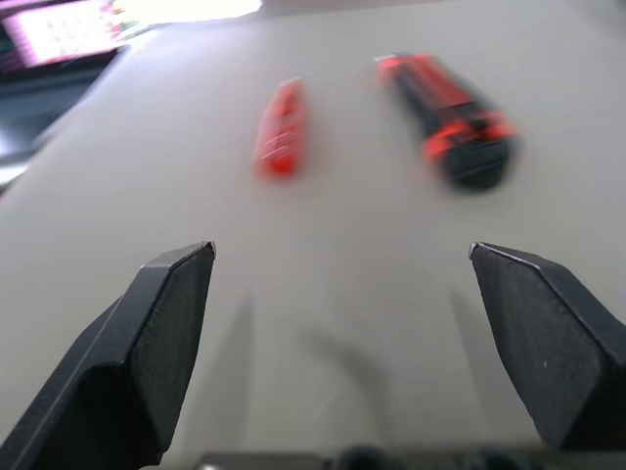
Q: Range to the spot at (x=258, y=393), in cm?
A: It's roughly 11.1 centimeters from the lens.
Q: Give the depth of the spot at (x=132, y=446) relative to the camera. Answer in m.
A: It's 0.064 meters away.
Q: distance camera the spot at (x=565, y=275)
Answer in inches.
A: Looks like 2.9 inches.
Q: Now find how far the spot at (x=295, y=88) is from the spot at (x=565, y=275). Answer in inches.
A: About 8.0 inches.
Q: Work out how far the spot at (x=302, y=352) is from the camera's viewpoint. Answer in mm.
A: That's 118 millimeters.
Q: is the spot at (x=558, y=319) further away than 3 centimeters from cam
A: yes
